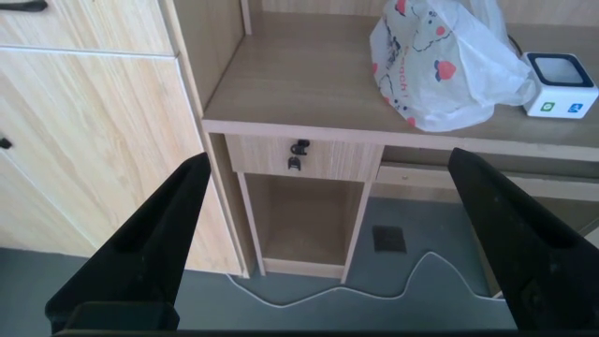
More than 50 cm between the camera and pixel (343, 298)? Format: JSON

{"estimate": true}

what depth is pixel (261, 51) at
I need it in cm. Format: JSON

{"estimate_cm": 65.9}

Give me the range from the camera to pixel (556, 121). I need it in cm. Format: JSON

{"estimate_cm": 53.1}

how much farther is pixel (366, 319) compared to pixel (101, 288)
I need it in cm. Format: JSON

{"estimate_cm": 87.3}

